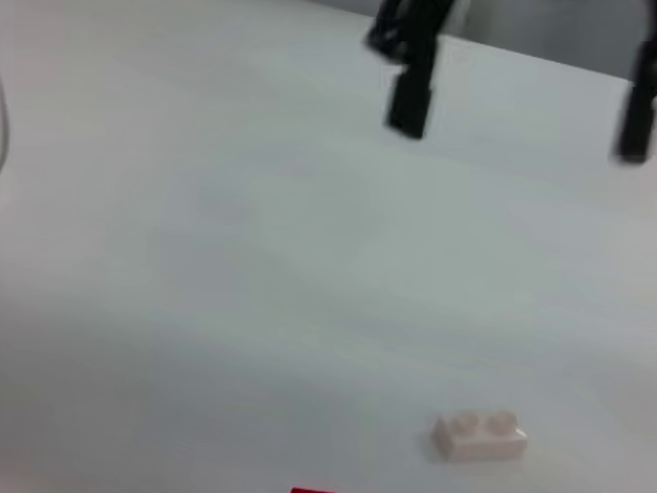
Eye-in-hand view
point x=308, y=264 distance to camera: 42cm
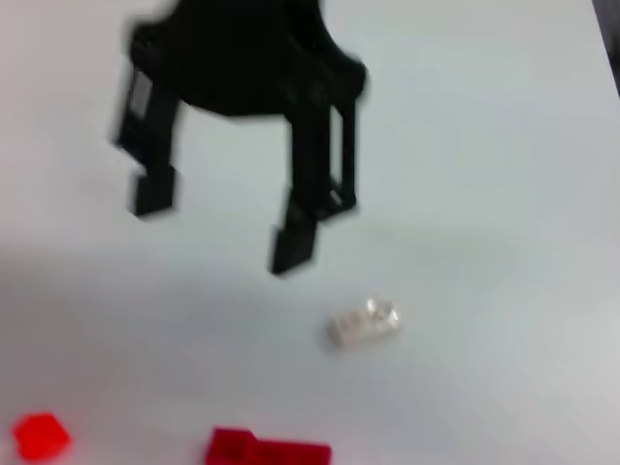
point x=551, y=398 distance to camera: 34cm
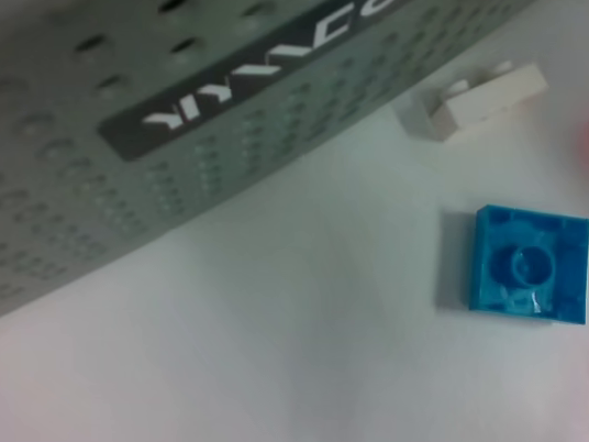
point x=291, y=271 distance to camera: 20cm
